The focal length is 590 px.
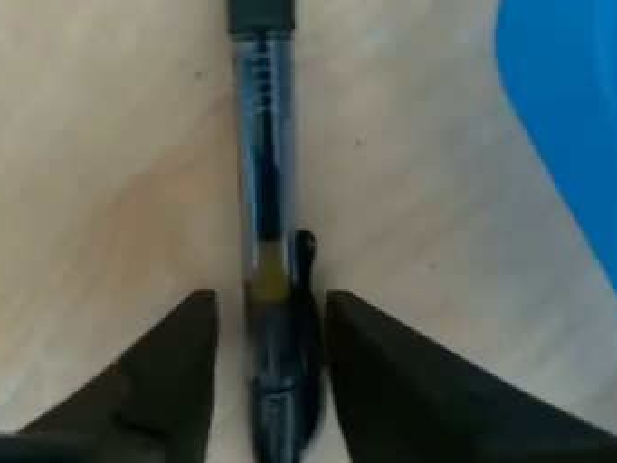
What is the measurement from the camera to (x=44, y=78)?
0.075 metres

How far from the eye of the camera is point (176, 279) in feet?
0.286

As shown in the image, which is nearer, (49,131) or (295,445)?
(49,131)

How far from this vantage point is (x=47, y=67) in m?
0.075

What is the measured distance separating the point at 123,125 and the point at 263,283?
0.105 feet

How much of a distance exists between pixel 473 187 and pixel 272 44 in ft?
0.117

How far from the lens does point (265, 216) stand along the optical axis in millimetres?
89

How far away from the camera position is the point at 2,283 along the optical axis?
0.081 metres

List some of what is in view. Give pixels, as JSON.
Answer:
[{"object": "clear-barrelled black pen", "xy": [266, 246]}]

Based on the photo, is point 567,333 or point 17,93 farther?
point 567,333

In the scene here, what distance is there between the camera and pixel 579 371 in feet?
0.333

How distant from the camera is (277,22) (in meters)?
0.081

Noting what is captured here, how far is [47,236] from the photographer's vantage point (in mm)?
81

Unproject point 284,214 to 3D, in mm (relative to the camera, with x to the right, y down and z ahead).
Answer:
(-4, -3, 89)

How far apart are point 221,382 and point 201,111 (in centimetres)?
4.3

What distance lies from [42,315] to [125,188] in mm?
24

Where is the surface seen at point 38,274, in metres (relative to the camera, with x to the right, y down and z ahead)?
(-0.040, 0.006, 0.082)
